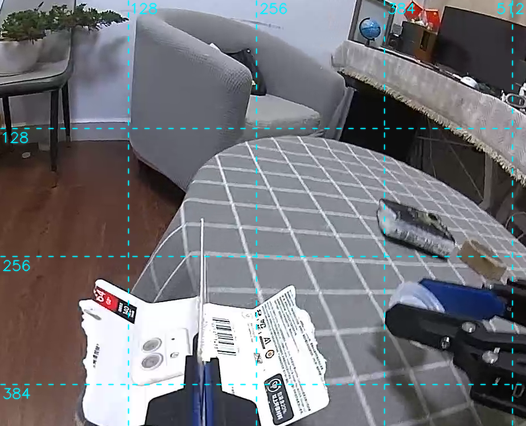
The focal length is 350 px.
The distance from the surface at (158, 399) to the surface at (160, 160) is 113.4 cm.
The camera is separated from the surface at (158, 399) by 8.5 cm.
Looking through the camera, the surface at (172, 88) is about 99.8 cm away.
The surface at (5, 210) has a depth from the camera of 97.3 cm.
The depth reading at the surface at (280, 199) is 30.9 cm.
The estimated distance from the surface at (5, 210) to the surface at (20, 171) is 30.7 cm.
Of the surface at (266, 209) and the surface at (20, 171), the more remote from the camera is the surface at (20, 171).
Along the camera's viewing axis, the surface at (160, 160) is 114.9 cm out.
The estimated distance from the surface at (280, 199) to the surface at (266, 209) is 2.6 cm.
